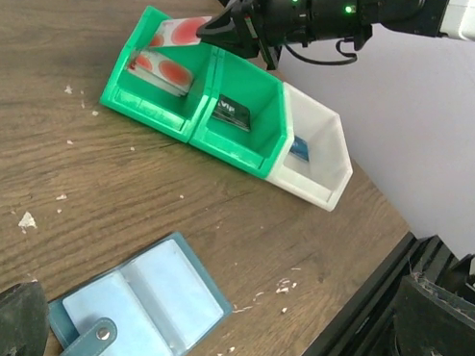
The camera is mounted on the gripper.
Along the approach direction, how far must the gripper still advance to reach the card holder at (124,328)?
16.4 cm.
Lateral offset direction of the card holder relative to the TCP: left or right?
Left.
How far is the card holder displaced vertically from the end effector's aim, in the end effector frame?
Down 19.3 cm.
